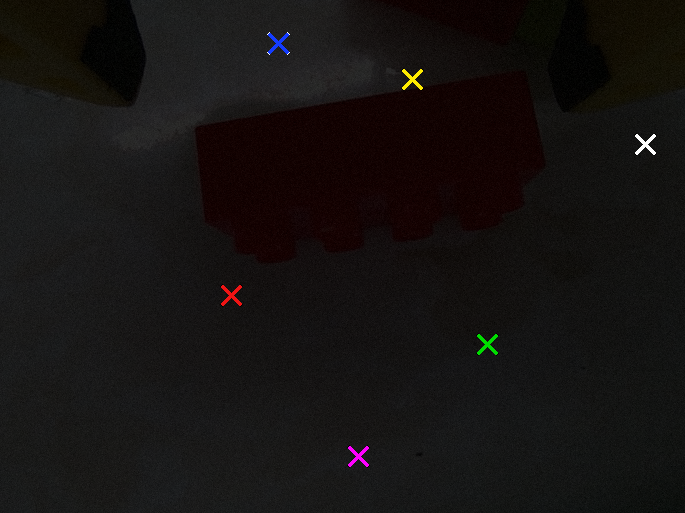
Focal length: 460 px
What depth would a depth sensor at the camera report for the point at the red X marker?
approx. 0.115 metres
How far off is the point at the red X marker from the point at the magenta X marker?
approx. 0.049 metres
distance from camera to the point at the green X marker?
approx. 0.109 metres
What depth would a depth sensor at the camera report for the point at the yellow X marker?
approx. 0.119 metres
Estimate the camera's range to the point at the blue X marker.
approx. 0.123 metres
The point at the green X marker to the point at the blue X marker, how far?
approx. 0.095 metres
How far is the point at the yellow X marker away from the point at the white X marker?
approx. 0.061 metres
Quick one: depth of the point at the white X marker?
approx. 0.112 metres
